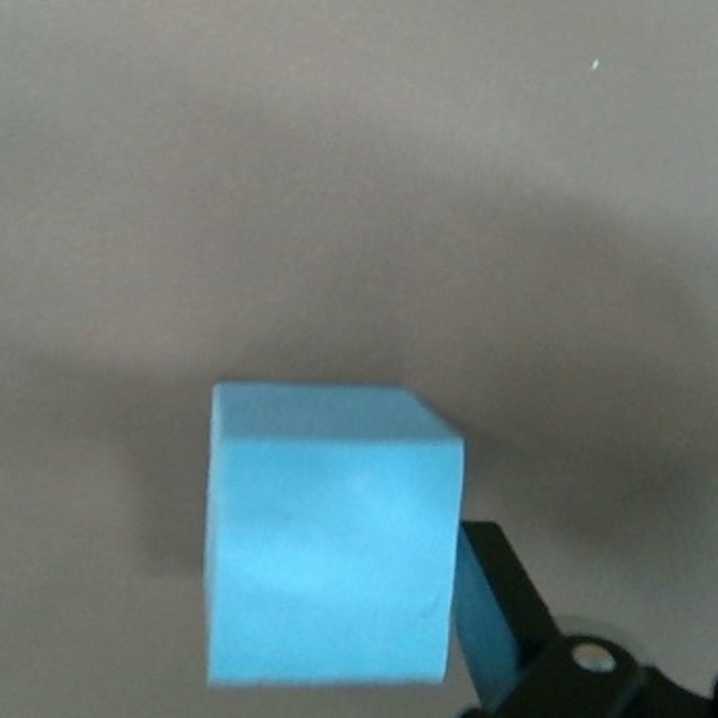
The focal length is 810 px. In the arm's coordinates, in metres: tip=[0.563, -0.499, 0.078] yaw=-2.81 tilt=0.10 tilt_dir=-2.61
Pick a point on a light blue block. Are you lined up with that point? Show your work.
Light blue block: at (333, 511)
Spot straight below the gripper: (213, 523)
Gap right in the image ≈ 0.028 m
Gap up in the image ≈ 0.001 m
Image right, in the arm's axes = (cos(yaw), sin(yaw)) = (cos(-2.81), sin(-2.81)) = (-0.946, -0.326)
Image up, in the arm's axes = (-sin(yaw), cos(yaw)) = (0.326, -0.946)
Move = gap right · image right + gap up · image up = 0.028 · (-0.946, -0.326) + 0.001 · (0.326, -0.946) = (-0.026, -0.010) m
New position = tip + move = (0.563, -0.499) + (-0.026, -0.010) = (0.537, -0.509) m
Distance to move = √((-0.026)² + (-0.010)²) = 0.028 m
Lined up (within 0.02 m)? 0.028 ≥ 0.02, so no
